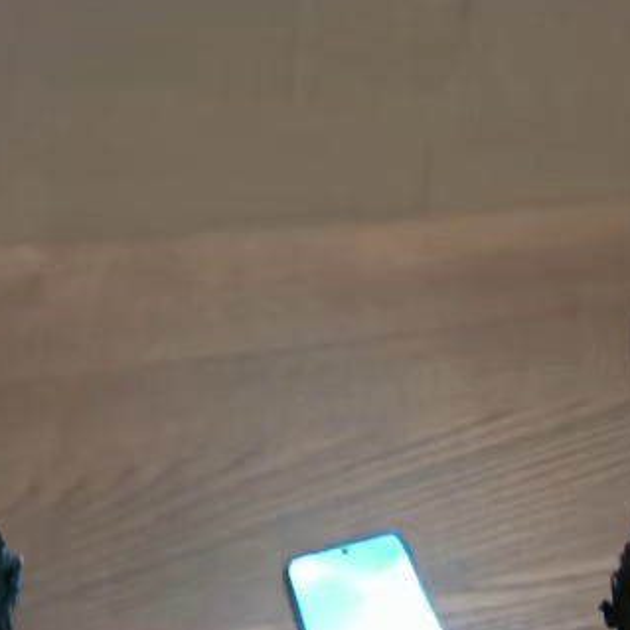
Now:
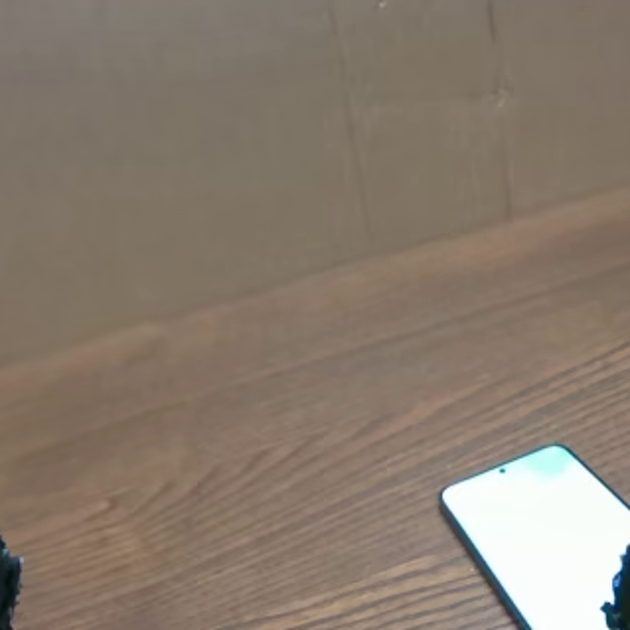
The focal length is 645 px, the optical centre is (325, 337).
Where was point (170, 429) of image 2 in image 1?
[43, 412]
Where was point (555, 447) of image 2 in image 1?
[393, 535]
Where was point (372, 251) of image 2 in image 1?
[280, 217]
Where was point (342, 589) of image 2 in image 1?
out of view
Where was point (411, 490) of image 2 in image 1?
[264, 548]
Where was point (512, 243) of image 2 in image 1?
[415, 252]
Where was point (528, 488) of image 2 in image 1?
[361, 577]
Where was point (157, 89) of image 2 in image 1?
[76, 5]
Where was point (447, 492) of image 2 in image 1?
[294, 563]
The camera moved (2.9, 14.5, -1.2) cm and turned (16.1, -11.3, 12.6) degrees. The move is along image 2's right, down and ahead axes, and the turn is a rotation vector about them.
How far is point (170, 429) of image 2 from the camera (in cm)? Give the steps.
Match in image 1: (43, 412)
Lens distortion: small
Without the rotation = (43, 412) rotated by (-16.1, 11.3, -12.6) degrees = (210, 644)
Parallax in y = 644 - 429 = 215 px
Pixels from centre = 644 - 337 = 307 px
Depth = (focal length · move down - pixels from centre · move ahead) / parallax = (645 · 14.5 - 307 · (-1.2)) / 215 = (9352.5 - (-368.4)) / 215 = 9720.9 / 215 = 45.2 cm
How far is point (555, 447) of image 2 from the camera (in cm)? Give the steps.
Match in image 1: (393, 535)
Lens distortion: small
Without the rotation = (393, 535) rotated by (-16.1, 11.3, -12.6) degrees = (619, 734)
Parallax in y = 734 - 447 = 287 px
Pixels from centre = 734 - 337 = 397 px
Depth = (focal length · move down - pixels from centre · move ahead) / parallax = (645 · 14.5 - 397 · (-1.2)) / 287 = (9352.5 - (-476.4)) / 287 = 9828.9 / 287 = 34.2 cm
